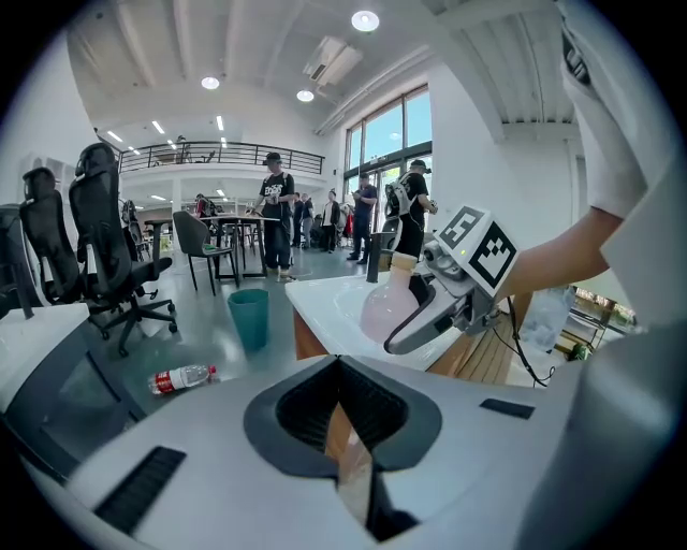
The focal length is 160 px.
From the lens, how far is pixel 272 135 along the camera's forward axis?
14.237 feet

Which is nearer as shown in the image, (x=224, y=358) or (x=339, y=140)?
(x=224, y=358)

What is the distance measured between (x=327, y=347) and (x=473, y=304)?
0.225 m

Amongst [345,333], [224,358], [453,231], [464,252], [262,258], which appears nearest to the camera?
[464,252]

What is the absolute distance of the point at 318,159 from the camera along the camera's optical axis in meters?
5.461

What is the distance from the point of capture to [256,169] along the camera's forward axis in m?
4.413

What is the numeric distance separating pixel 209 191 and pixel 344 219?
4.984m

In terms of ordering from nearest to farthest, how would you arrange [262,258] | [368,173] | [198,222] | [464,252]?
[464,252] → [198,222] → [262,258] → [368,173]

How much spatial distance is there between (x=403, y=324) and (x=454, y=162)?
3334 millimetres

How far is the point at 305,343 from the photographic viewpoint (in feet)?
1.424

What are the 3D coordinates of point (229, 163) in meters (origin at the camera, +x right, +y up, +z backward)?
(-3.513, 3.524, -3.899)

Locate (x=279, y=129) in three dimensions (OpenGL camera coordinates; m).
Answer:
(-2.142, 5.143, -4.339)

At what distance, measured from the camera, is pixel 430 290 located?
0.182 metres

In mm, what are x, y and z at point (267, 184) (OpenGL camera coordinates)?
(-944, 1184, -1836)

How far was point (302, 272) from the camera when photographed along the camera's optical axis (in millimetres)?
2431

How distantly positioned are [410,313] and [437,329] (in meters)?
0.037

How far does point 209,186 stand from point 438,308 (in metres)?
7.129

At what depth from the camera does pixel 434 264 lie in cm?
19.5

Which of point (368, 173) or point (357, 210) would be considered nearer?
point (357, 210)

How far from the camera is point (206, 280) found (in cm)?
169.9

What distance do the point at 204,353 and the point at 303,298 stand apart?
0.819 meters

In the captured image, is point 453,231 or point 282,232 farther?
point 282,232

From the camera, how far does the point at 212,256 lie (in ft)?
4.155
